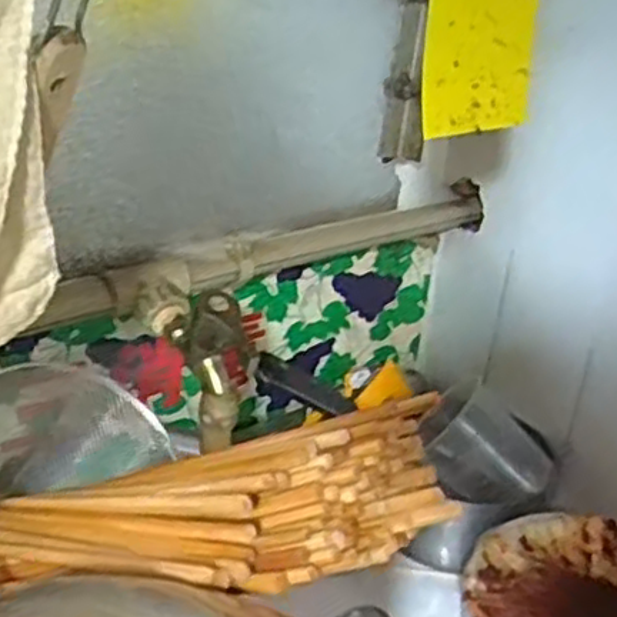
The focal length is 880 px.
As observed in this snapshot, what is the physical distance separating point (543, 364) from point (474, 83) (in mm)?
368

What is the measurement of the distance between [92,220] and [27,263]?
275 mm

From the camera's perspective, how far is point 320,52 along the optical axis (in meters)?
0.697

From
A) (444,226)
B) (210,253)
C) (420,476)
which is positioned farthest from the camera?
(444,226)

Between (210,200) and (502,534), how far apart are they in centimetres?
34.1

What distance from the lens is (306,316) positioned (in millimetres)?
799

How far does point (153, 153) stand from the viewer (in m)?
0.645

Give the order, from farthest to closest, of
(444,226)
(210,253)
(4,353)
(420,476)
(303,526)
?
(444,226) > (210,253) > (4,353) > (420,476) > (303,526)

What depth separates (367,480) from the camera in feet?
1.155

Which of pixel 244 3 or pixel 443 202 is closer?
pixel 244 3

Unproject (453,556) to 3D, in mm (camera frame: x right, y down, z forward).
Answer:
(124, 211, 764)

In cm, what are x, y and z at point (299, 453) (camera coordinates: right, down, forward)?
(-0.4, 5.6, 34.8)

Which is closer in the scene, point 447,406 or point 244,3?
point 244,3

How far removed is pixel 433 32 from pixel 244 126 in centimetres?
23.0

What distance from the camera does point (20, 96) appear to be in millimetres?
326

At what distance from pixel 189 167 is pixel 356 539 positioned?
0.393m

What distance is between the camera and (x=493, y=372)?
862 millimetres

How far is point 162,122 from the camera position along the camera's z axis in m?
0.643

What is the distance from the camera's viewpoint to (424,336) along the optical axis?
2.997 ft

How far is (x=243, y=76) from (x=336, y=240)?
18.5 centimetres

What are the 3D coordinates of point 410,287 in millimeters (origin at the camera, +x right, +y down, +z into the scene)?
(102, -21, 881)

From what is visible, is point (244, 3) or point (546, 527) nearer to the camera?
point (244, 3)

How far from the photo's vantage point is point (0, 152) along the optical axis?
0.327 meters
